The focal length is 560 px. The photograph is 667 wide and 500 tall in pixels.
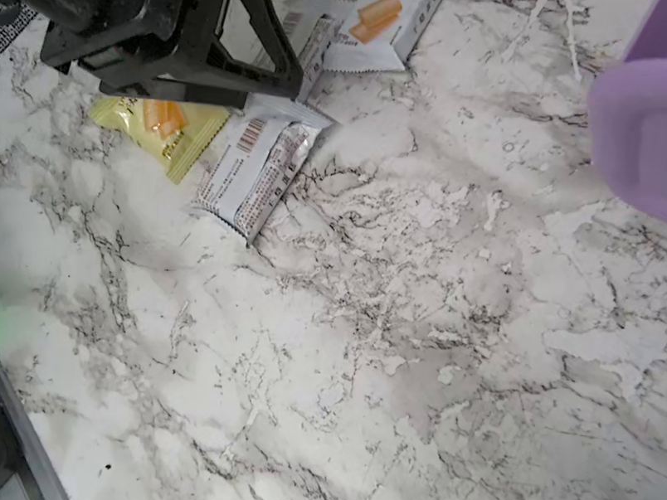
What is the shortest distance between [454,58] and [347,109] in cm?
6.6

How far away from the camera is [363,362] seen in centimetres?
26.6

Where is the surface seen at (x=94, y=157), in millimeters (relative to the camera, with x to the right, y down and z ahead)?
(-176, -61, 412)

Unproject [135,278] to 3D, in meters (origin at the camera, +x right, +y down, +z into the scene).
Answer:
(-0.124, 0.017, 0.344)

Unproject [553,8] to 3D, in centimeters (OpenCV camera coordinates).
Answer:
(12.1, -12.3, 32.6)

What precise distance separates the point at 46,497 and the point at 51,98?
0.306 metres

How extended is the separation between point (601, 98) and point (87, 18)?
204 mm

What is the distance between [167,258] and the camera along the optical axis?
0.342 meters

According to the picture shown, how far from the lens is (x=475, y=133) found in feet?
1.000

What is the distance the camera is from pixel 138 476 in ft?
0.914

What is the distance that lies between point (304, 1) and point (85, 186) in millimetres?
192

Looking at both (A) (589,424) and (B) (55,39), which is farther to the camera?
(B) (55,39)

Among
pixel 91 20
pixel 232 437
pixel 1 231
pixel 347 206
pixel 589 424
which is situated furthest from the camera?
pixel 1 231

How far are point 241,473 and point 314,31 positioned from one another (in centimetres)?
25.0

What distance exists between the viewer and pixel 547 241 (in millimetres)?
263

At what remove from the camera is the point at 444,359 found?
253 millimetres

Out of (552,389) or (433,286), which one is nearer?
(552,389)

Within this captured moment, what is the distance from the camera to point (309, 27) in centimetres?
36.4

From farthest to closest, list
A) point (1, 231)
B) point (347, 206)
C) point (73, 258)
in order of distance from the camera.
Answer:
point (1, 231) → point (73, 258) → point (347, 206)

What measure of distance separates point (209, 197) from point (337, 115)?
0.090m

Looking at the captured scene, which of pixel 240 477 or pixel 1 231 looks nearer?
pixel 240 477

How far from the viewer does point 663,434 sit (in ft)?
0.689

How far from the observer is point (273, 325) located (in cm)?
29.3
